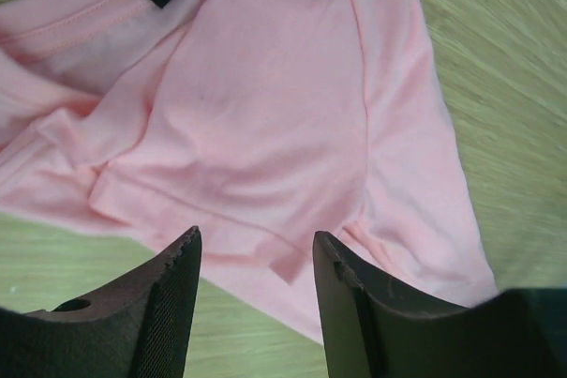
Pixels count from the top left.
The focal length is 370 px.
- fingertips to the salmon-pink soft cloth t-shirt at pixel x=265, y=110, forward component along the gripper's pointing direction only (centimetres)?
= 9.0
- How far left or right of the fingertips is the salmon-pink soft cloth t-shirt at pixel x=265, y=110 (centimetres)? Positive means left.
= -0.3
